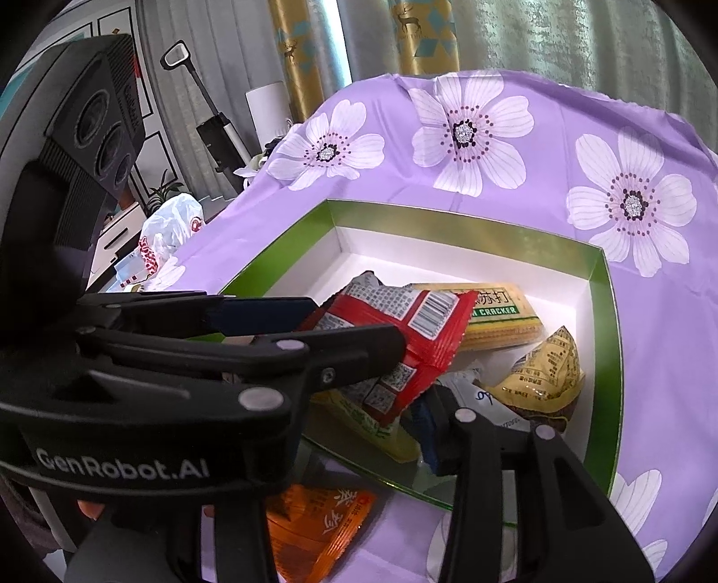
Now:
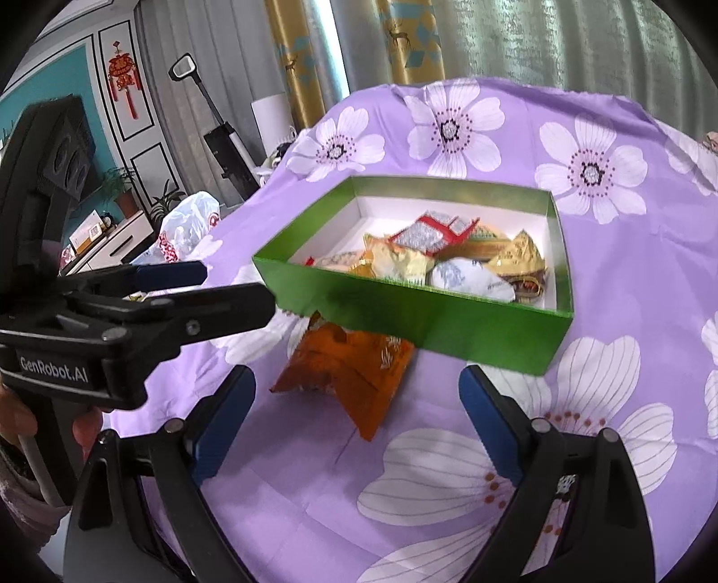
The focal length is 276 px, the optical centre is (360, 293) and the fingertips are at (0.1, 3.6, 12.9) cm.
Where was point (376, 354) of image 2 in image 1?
[318, 520]
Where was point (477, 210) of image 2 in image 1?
[494, 262]
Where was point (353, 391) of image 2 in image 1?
[288, 560]
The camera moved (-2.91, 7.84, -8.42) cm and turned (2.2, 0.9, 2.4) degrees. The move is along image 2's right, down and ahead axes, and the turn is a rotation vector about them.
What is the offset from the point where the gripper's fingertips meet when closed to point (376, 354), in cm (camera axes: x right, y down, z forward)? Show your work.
Match in image 1: (318, 520)
Lens distortion: too large to triangulate
Depth ≈ 18.2 cm
Right of the camera = (x - centre x) × depth / focal length = (376 - 360) × 18.2 / 276 = 1.1 cm
Down from the camera = (y - centre y) × depth / focal length = (354 - 293) × 18.2 / 276 = 4.0 cm
Offset = (right, down, depth) - fingertips = (1.1, 4.0, 18.2) - (0.1, 3.6, 12.9) = (1.0, 0.4, 5.3) cm
If I closed now, would that point be between the fingertips? no
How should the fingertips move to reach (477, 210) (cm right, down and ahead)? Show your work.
Match in image 1: (494, 262)
Lens distortion: too large to triangulate
Depth ≈ 30.7 cm
Right of the camera ≈ 14.3 cm
Down from the camera ≈ -10.2 cm
Offset = (right, down, depth) - fingertips = (14.3, -10.2, 30.7) - (0.1, 3.6, 12.9) = (14.2, -13.8, 17.8) cm
If I closed now, would that point be between the fingertips? no
